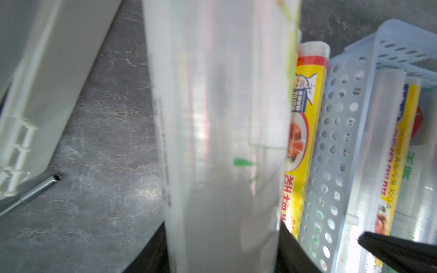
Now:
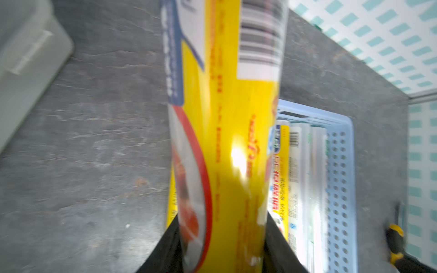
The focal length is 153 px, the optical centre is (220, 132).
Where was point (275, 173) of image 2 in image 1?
[390, 150]
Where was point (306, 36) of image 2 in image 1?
out of view
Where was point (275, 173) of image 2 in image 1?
[391, 151]
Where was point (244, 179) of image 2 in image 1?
moved
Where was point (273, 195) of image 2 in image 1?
[384, 178]
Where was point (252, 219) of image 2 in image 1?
moved
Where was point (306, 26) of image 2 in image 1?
out of view
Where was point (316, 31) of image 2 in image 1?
out of view
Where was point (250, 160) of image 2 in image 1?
moved
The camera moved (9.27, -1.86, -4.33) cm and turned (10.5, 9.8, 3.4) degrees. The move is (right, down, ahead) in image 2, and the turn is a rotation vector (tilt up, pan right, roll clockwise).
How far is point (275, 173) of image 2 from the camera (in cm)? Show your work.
Match in image 1: (390, 150)
Lens distortion: small
Without the rotation = (390, 150) rotated by (-10.5, -9.8, -3.4) degrees = (346, 166)
Parallax in x = 346 - 275 = 71 px
Pixels from centre = 346 - 220 = 126 px
Depth = (focal length * move right - pixels from centre * move ahead) / parallax = (153 * 9.27 - 126 * (-4.33)) / 71 = (1418.31 - (-545.58)) / 71 = 1963.89 / 71 = 27.7 cm
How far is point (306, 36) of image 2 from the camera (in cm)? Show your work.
Match in image 1: out of view, so can't triangulate
Depth by eye: about 39.7 cm
